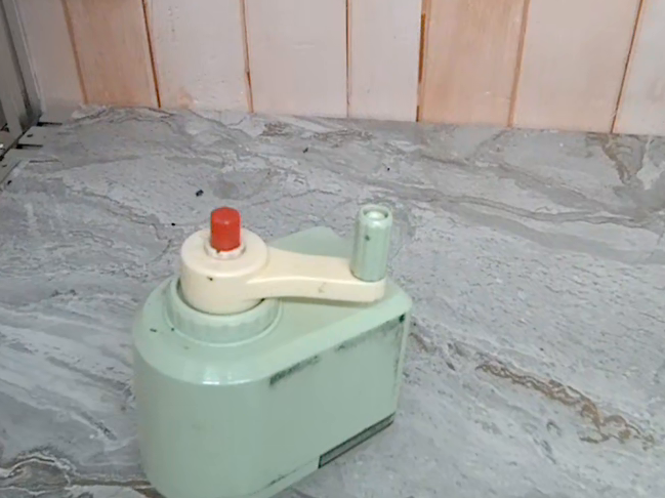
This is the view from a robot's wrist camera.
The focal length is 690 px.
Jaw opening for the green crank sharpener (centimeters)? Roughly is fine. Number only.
9
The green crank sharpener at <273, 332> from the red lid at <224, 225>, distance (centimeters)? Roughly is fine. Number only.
3
